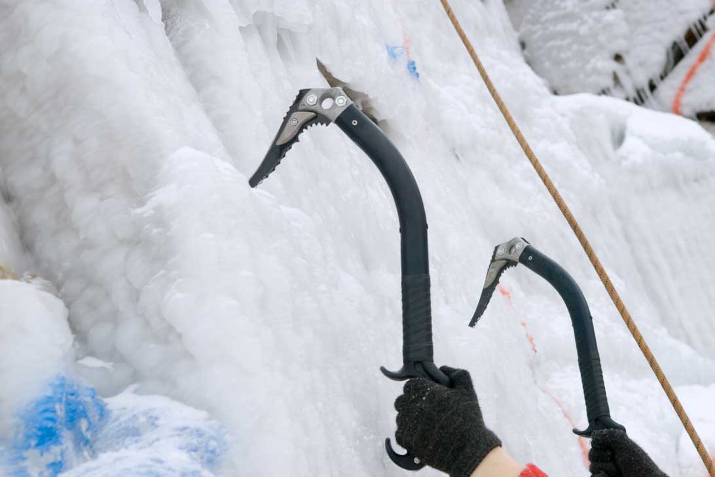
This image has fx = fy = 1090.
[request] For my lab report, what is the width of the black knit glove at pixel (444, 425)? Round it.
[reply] 0.1 meters.
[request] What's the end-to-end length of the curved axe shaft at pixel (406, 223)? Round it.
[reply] 0.5 meters.
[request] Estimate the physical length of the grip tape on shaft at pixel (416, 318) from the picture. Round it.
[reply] 0.1 meters.
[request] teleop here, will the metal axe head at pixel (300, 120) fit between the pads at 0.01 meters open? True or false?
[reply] False.
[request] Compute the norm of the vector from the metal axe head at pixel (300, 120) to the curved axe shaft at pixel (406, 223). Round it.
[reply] 0.2 meters.
